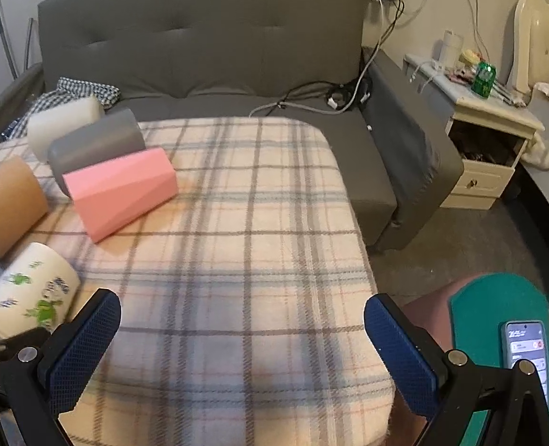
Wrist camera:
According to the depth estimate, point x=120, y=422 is 14.3 centimeters from the camera.
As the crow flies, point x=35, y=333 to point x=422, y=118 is 74.2 centimeters.
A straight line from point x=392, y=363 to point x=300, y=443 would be 11.7 centimeters long.
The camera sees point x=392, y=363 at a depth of 8.5 centimeters.
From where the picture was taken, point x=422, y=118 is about 58.8 centimeters away.
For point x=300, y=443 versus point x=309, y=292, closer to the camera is point x=300, y=443.
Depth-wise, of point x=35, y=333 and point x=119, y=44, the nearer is point x=35, y=333.
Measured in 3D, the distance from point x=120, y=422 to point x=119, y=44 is 103.3 centimeters.
